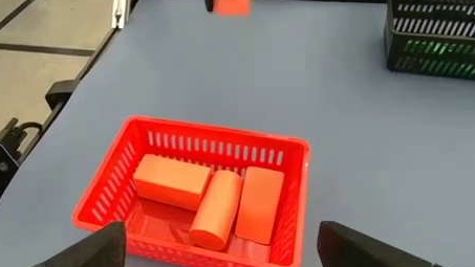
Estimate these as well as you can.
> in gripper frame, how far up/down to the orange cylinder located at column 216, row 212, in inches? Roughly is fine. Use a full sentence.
The TCP, moving up or down in the gripper frame to center on the orange cylinder located at column 216, row 212, needs to go 2 inches down.
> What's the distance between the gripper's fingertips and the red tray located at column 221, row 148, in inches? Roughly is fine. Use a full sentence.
The distance separating the red tray located at column 221, row 148 from the fingertips is 7 inches.
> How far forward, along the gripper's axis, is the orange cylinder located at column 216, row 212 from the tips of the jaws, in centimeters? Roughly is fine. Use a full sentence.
For the fingertips to be even with the orange cylinder located at column 216, row 212, the arm must advance 13 centimeters.
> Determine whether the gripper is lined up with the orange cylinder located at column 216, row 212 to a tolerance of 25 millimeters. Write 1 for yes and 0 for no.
0
